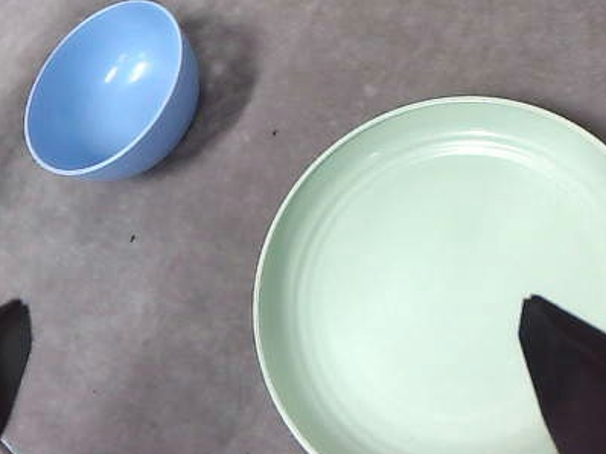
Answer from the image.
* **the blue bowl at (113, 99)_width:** 13 cm
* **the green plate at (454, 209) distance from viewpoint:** 36 cm
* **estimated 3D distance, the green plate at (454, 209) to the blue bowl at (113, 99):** 28 cm
